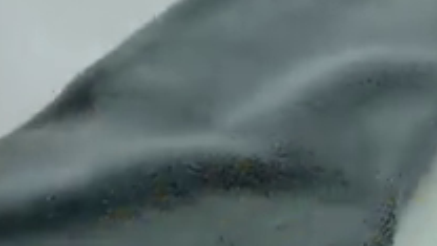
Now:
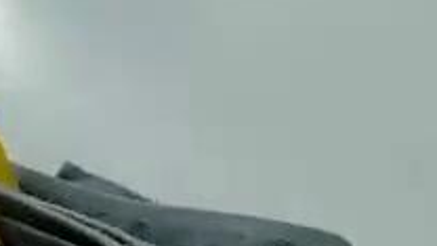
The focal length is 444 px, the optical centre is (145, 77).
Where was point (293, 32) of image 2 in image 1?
out of view
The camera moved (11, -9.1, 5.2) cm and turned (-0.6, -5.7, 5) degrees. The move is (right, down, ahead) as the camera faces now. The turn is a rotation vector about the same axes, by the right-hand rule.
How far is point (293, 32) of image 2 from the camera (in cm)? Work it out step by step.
Match in image 1: out of view, so can't triangulate
Depth by eye ≈ 27.1 cm
